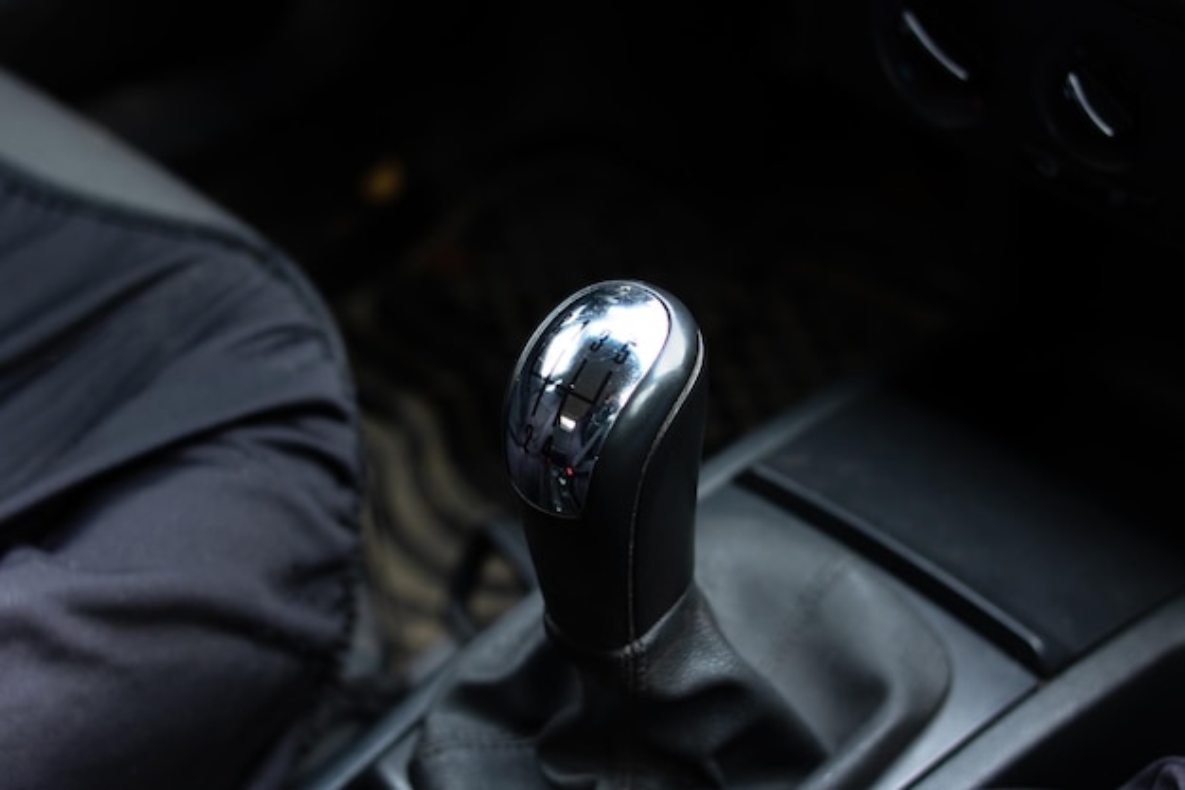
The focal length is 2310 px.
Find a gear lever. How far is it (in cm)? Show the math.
Pixel: (608, 459)
Opposite edges: (604, 648), (616, 281)
Apparent size = sqrt((616 - 604)^2 + (648 - 281)^2) = 367 px
Actual size: about 9.5 cm
Distance = focal length * actual size / apparent size = 2310 * 9.5 / 367 = 59.8 cm
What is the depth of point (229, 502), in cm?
75.8
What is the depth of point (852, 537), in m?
0.775
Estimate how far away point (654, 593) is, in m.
0.634
